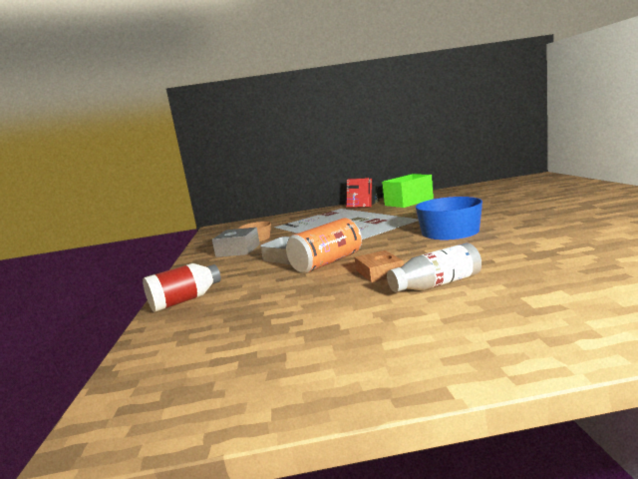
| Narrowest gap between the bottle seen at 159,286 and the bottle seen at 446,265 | 10.6 inches |
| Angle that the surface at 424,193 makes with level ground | 90° |
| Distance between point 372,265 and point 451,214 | 8.5 inches |
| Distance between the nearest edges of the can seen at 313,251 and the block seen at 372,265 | 1.6 inches |
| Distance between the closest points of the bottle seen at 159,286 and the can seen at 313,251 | 4.6 inches |
